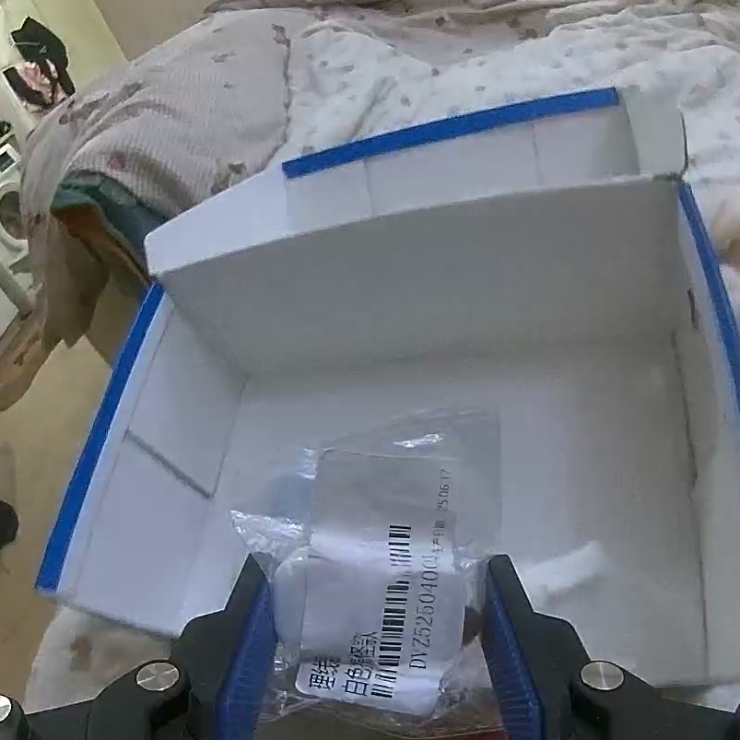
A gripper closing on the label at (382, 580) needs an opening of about 32mm.
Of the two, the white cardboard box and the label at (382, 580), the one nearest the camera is the label.
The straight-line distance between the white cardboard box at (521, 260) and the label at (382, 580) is 240mm.
